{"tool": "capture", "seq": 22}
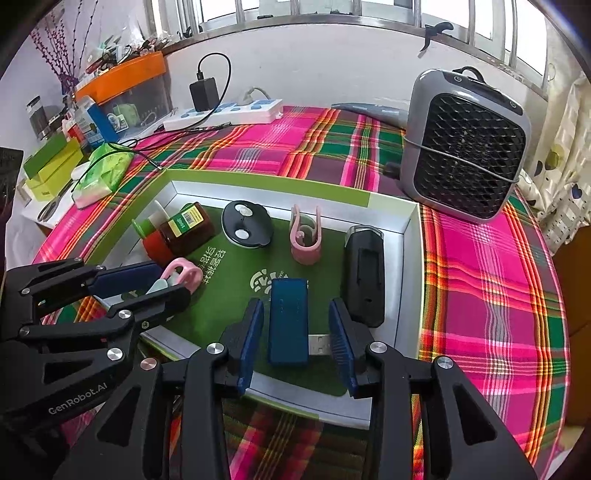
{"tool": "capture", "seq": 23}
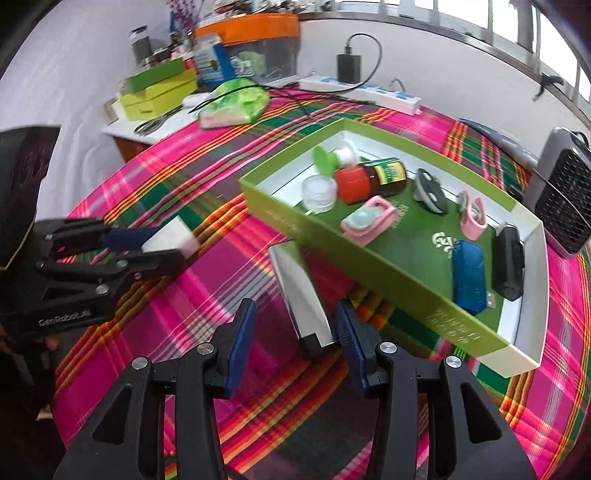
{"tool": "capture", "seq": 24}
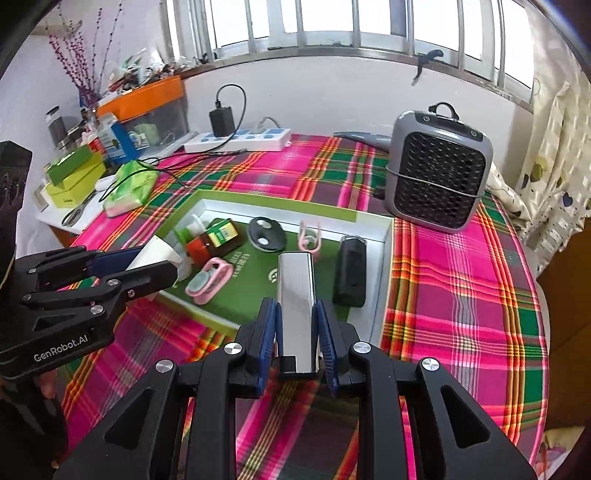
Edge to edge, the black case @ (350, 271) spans 0.026 m.
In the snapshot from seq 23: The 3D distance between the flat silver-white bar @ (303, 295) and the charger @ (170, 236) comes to 0.106 m.
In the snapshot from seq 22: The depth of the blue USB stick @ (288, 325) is 0.118 m.
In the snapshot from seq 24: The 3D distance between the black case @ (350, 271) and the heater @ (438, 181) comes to 0.135 m.
